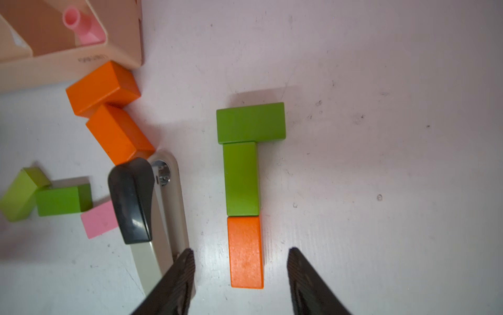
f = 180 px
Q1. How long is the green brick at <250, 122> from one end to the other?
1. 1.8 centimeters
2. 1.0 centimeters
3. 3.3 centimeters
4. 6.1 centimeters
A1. 4.

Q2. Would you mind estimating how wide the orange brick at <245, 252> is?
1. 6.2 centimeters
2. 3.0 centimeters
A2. 2.

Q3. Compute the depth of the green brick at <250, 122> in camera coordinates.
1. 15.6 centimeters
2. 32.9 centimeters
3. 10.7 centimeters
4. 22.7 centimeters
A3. 1.

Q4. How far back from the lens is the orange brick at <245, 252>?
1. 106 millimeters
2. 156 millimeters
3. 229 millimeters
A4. 2.

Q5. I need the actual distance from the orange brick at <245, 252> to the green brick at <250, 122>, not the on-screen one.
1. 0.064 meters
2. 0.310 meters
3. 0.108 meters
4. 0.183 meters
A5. 3.

